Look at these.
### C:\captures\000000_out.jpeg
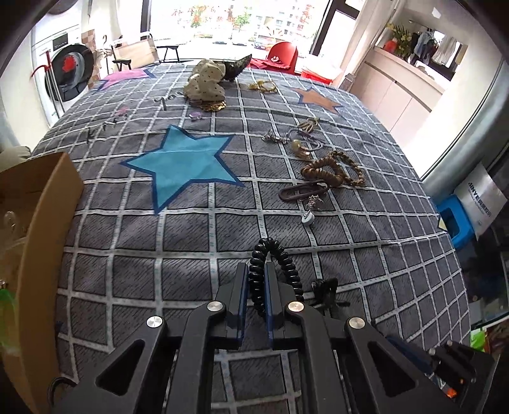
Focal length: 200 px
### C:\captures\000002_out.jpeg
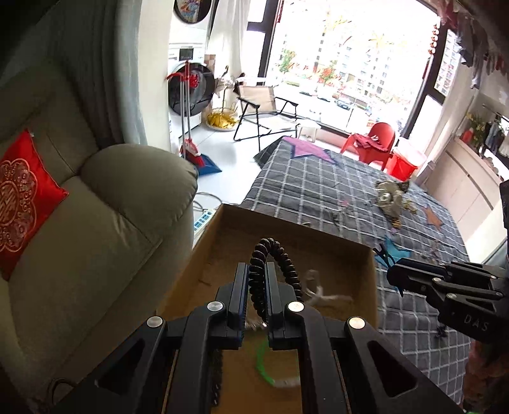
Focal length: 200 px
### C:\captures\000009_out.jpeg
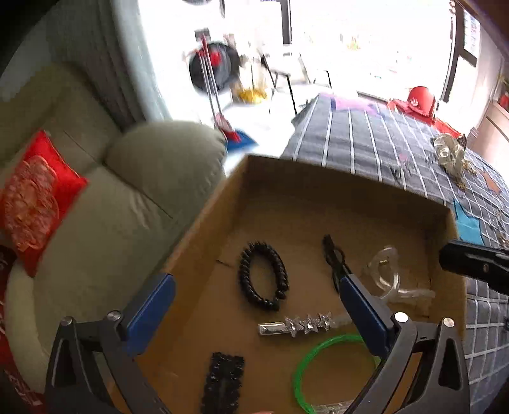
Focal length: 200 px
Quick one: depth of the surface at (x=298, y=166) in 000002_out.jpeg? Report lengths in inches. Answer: Roughly 19.0 in.
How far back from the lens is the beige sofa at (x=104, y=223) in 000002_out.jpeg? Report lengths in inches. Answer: The camera is 14.3 in from the beige sofa at (x=104, y=223) in 000002_out.jpeg.
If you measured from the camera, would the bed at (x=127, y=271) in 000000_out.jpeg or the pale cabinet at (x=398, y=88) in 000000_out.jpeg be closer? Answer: Closer: the bed
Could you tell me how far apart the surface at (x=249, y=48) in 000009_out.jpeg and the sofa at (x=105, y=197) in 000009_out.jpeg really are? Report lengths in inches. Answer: approx 71.1 in
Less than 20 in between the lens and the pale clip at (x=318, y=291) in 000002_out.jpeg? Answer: Yes.
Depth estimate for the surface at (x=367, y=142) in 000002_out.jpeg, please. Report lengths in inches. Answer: Approximately 57.2 in.
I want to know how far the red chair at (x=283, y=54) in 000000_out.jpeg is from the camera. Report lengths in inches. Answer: 49.6 in from the camera.
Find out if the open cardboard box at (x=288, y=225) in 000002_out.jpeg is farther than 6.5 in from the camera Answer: Yes.
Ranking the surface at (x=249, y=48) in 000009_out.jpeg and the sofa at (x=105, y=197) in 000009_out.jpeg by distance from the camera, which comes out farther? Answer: It's the surface at (x=249, y=48) in 000009_out.jpeg.
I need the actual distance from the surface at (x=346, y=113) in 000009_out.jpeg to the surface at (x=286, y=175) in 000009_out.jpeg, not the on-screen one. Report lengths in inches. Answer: My estimate is 12.1 in.
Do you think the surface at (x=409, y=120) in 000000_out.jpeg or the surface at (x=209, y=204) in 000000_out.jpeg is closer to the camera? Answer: The surface at (x=209, y=204) in 000000_out.jpeg is closer.
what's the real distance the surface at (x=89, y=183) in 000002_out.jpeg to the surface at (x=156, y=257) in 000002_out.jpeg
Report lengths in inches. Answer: ~14.8 in
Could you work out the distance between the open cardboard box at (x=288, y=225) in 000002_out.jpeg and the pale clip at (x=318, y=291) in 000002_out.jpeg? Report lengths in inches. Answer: My estimate is 4.1 in.
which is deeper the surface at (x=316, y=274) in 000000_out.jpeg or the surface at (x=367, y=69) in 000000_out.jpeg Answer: The farther one is the surface at (x=367, y=69) in 000000_out.jpeg.
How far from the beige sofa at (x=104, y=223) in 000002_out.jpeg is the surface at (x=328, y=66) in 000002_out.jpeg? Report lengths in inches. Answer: 88.9 in or so.
